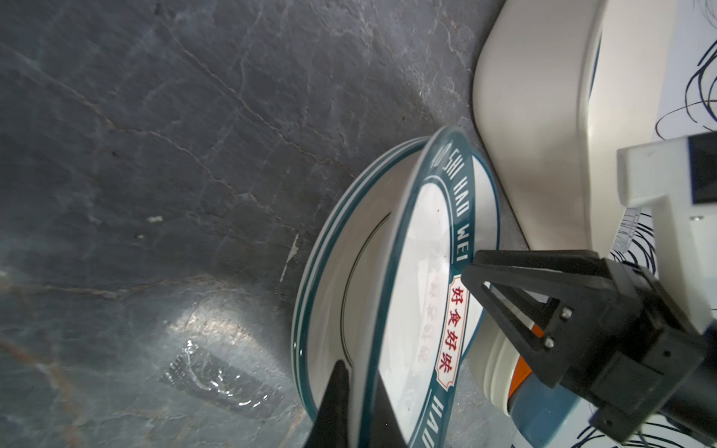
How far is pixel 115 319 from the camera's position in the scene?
3.75 inches

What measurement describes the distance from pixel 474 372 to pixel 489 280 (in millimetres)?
150

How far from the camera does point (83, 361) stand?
0.09 metres

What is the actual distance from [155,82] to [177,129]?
15 mm

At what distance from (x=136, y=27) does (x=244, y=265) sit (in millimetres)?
90

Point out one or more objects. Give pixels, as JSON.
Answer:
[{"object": "top plate", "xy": [419, 280]}]

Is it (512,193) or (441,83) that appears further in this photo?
(512,193)

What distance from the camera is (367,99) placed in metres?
0.14

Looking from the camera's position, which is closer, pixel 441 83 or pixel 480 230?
pixel 441 83

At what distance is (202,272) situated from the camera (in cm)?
11.1

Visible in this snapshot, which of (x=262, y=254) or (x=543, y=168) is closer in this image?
(x=262, y=254)

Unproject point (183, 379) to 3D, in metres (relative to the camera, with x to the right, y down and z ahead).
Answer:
(-0.079, 0.065, 0.115)

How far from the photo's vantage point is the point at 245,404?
137 mm

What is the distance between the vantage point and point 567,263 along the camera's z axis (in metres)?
0.18

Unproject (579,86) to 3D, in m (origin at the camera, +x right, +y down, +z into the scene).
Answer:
(0.126, -0.075, 0.141)

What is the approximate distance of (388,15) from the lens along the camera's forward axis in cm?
14.2

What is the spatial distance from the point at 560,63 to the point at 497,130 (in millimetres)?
56

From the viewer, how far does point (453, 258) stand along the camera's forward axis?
0.21 m
